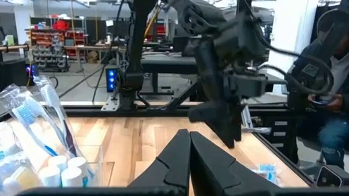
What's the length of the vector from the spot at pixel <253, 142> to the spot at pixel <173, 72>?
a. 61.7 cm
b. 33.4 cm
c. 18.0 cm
a.
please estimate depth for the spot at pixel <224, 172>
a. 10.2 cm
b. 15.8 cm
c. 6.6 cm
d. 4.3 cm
c.
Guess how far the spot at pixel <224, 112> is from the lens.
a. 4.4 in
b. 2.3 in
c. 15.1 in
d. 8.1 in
c.
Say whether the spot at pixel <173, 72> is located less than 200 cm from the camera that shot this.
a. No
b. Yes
b.
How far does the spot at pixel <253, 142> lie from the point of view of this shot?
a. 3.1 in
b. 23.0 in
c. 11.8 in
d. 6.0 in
b.
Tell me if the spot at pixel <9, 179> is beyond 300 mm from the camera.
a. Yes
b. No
b.
